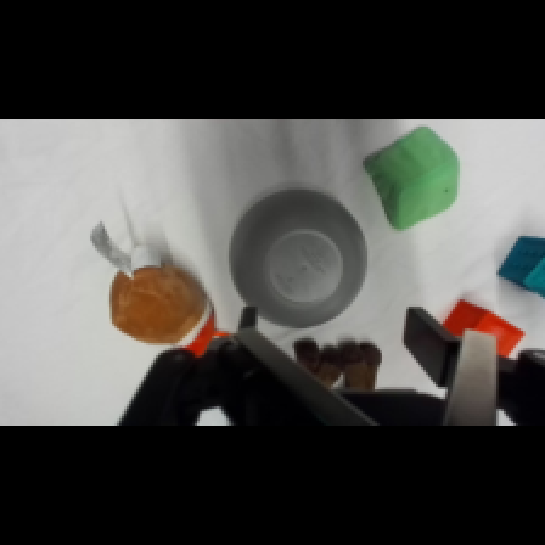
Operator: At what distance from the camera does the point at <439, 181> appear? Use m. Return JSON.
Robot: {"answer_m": 0.333}
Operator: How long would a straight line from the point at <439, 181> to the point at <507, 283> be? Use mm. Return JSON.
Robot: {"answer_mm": 188}
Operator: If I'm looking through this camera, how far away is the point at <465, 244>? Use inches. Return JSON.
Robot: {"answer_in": 15.3}
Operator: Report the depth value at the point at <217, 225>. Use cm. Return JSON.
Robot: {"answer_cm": 37.3}
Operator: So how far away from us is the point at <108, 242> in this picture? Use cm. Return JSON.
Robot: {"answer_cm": 28.9}
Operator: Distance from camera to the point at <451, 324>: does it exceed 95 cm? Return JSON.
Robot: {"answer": false}
